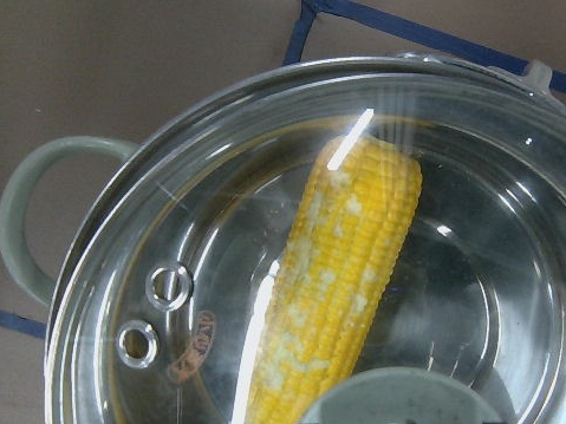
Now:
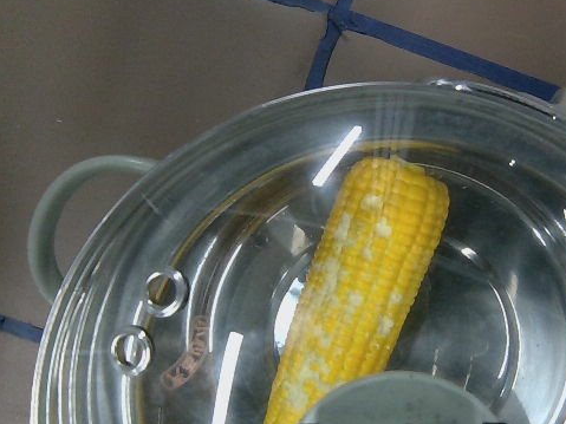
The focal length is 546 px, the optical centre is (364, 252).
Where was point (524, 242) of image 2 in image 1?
[499, 218]
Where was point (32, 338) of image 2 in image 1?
[18, 328]
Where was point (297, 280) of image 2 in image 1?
[276, 261]
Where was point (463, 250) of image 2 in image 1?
[437, 227]
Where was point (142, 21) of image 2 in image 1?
[117, 8]
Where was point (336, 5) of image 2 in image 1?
out of view
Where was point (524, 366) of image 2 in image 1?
[504, 345]
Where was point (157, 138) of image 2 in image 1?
[135, 125]
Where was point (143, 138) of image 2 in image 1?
[121, 126]
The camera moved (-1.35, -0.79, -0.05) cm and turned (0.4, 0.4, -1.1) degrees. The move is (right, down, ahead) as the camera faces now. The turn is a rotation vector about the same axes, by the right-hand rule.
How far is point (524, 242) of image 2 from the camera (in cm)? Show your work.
In image 1: (499, 218)
Lens distortion: small
Without the rotation = (499, 218) rotated by (-0.4, -0.4, 1.1) degrees = (495, 224)
Parallax in x = 495 - 524 = -29 px
Pixels from centre = 495 - 364 = 131 px
Depth = (focal length × move right - pixels from centre × move ahead) / parallax = (546 × (-1.35) - 131 × (-0.05)) / (-29) = (-737.1 - (-6.55)) / (-29) = -730.55 / (-29) = 25.2 cm
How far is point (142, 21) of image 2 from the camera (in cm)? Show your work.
In image 1: (117, 8)
Lens distortion: small
Without the rotation = (117, 8) rotated by (-0.4, -0.4, 1.1) degrees = (118, 7)
Parallax in x = 118 - 142 = -24 px
Pixels from centre = 118 - 364 = -246 px
Depth = (focal length × move right - pixels from centre × move ahead) / parallax = (546 × (-1.35) - (-246) × (-0.05)) / (-24) = (-737.1 - 12.3) / (-24) = -749.4 / (-24) = 31.2 cm
